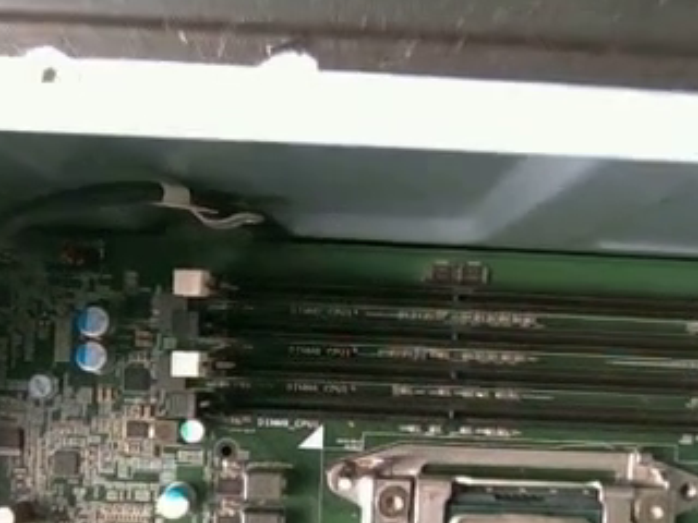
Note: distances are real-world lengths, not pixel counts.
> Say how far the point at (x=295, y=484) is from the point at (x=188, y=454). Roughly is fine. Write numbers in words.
Three centimetres.
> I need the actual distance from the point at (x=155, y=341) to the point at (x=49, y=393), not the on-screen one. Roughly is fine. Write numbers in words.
Three centimetres.
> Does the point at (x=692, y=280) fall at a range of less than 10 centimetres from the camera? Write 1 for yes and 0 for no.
0
